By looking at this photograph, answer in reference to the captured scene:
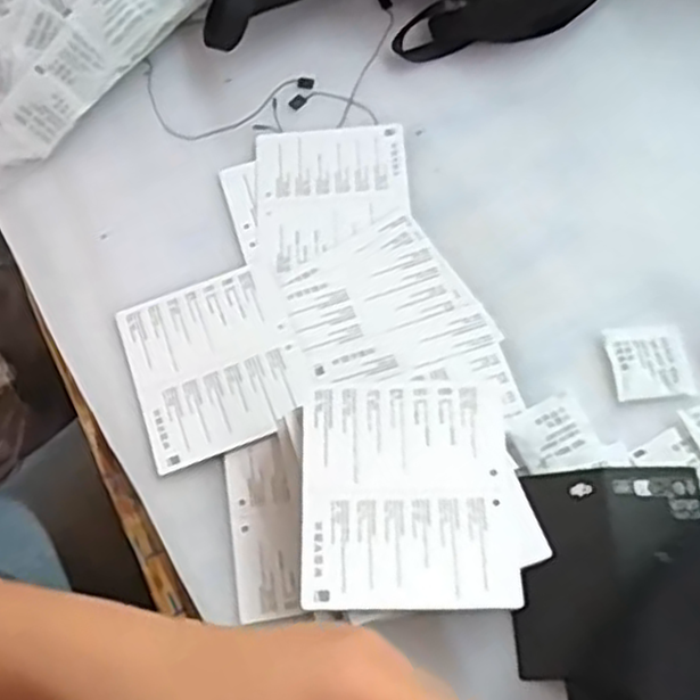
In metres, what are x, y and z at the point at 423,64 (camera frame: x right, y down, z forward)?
(0.049, -0.189, 0.550)

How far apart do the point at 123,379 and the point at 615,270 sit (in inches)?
11.01

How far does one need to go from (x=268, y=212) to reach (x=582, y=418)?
21.4 centimetres

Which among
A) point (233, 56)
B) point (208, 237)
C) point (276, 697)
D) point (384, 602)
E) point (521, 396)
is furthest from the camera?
point (233, 56)

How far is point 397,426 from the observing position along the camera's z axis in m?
0.39

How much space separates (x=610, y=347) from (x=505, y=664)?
16.8 cm

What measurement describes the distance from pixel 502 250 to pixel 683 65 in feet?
0.62

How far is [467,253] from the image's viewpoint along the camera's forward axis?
482 millimetres

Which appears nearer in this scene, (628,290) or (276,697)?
(276,697)

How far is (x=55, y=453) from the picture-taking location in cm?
58.0

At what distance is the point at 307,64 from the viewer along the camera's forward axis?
21.55 inches

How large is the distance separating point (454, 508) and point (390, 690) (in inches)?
5.66

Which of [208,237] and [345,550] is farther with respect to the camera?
[208,237]

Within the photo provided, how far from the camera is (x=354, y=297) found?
471 mm

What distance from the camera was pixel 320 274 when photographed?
18.87 inches

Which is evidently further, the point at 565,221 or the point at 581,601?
the point at 565,221

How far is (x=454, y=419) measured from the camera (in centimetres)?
39.1

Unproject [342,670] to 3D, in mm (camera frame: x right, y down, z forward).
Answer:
(-2, 88, 239)

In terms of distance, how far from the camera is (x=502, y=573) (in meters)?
0.36

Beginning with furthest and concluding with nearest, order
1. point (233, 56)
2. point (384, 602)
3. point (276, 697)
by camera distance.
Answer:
point (233, 56) > point (384, 602) > point (276, 697)

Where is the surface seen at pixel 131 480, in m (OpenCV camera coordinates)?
(-0.112, 0.067, 0.434)

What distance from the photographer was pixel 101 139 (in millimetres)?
531

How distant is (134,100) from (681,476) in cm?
39.6
